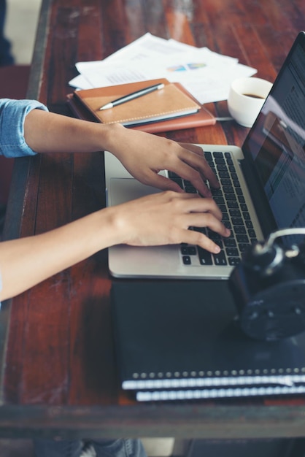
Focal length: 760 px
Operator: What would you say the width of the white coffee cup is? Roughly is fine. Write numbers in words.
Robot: Nine centimetres.
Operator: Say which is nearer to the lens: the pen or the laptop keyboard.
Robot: The laptop keyboard.
